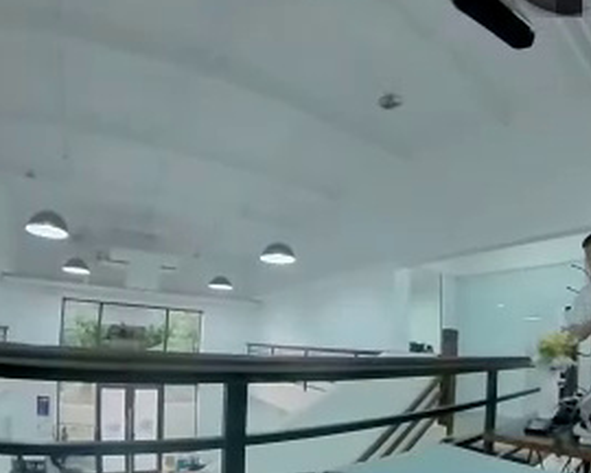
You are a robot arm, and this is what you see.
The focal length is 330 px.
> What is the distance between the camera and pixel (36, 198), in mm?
4823 mm
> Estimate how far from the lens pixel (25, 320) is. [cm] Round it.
535 cm
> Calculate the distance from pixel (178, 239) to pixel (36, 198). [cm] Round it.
271 cm
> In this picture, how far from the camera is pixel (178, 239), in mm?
6559 mm
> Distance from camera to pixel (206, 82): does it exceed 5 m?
nope
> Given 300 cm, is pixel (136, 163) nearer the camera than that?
nope
